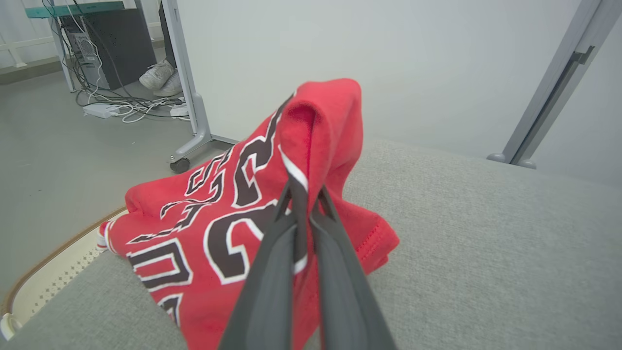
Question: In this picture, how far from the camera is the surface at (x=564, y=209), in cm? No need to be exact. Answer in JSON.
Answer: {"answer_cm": 25}

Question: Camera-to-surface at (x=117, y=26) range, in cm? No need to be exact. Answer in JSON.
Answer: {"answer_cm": 138}

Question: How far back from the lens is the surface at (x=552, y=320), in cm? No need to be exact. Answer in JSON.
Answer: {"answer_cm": 15}

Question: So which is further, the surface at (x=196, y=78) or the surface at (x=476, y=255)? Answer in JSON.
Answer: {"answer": "surface at (x=196, y=78)"}

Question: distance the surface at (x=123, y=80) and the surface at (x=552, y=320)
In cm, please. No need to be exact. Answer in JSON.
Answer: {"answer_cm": 201}

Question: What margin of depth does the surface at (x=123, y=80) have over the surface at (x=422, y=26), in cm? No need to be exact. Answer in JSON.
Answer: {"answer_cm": 96}

